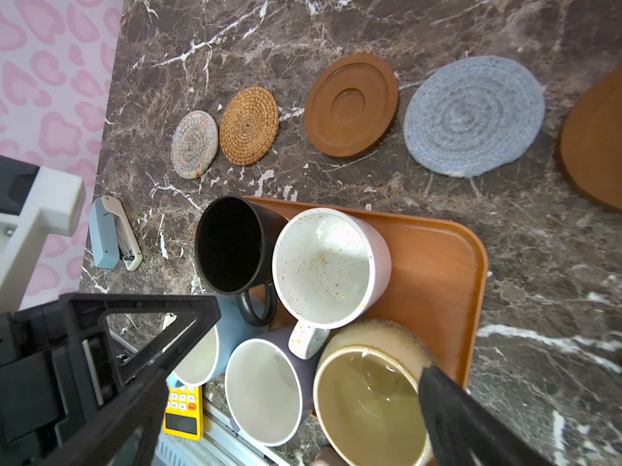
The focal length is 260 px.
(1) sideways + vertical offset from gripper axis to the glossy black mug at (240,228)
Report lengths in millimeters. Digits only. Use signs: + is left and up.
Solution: (+61, -45)
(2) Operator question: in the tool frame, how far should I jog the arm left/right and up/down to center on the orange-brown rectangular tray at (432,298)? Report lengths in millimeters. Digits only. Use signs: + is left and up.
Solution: (-135, -76)
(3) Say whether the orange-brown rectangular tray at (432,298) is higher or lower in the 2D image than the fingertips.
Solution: higher
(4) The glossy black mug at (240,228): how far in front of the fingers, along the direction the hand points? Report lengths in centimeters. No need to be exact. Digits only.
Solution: 22
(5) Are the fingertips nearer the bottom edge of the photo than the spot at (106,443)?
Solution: no
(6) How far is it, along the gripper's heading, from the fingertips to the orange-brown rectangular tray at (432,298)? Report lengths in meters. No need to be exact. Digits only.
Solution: 0.14
